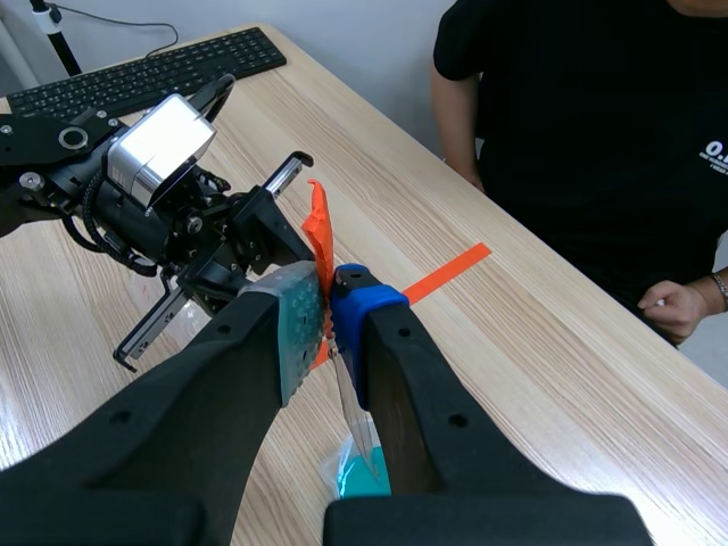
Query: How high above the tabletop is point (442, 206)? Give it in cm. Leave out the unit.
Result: 0.0
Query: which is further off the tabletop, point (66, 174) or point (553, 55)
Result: point (66, 174)
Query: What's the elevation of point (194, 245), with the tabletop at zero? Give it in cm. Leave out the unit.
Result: 22.2
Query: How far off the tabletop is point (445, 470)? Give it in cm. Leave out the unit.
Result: 36.2
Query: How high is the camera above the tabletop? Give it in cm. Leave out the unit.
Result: 42.4
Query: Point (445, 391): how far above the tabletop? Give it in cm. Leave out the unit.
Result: 35.4
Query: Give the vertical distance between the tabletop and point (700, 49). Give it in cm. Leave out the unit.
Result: 20.0
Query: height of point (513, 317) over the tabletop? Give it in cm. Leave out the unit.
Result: 0.0
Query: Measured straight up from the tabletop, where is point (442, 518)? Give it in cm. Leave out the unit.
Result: 37.4
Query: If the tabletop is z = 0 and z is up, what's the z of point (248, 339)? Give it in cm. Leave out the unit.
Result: 34.5
